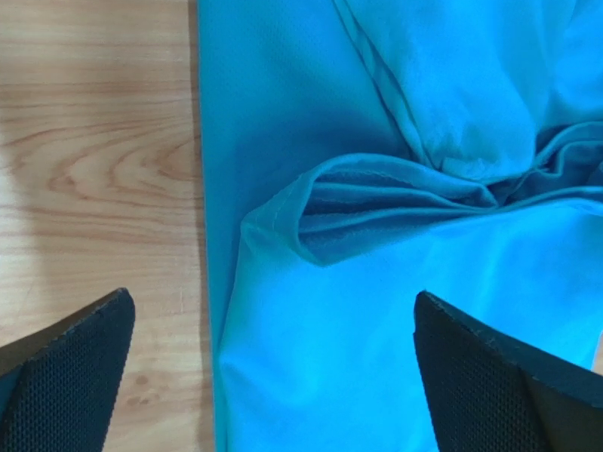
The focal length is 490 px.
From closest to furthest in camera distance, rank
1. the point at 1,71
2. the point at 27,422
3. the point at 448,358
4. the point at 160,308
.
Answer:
the point at 27,422, the point at 448,358, the point at 1,71, the point at 160,308

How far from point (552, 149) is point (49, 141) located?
21.7 centimetres

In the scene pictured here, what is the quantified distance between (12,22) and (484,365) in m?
0.169

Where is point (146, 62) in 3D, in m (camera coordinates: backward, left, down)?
(-0.173, 0.056, -0.058)

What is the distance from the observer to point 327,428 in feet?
0.764

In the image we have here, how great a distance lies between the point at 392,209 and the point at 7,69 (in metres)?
0.142

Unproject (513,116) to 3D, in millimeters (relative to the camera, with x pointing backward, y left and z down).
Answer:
(-207, -87, -45)

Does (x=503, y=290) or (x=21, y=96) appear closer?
(x=21, y=96)

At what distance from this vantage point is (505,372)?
0.091 meters

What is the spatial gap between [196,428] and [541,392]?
18.7 centimetres

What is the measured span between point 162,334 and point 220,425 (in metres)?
0.053

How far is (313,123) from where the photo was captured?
0.195 meters

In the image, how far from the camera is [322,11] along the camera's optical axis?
183mm

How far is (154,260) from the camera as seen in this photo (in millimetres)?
196

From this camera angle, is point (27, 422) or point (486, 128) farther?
point (486, 128)

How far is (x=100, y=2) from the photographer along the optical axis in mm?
162

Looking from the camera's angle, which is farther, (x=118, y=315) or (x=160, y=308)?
(x=160, y=308)

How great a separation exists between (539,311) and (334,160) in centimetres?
15.9

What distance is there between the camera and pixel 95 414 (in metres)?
0.114

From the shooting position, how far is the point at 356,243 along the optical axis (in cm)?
17.9

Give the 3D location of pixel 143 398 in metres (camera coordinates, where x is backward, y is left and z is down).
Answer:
(-0.213, 0.071, 0.077)

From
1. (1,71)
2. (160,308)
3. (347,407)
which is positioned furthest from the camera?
(347,407)

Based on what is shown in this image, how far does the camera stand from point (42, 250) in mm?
177
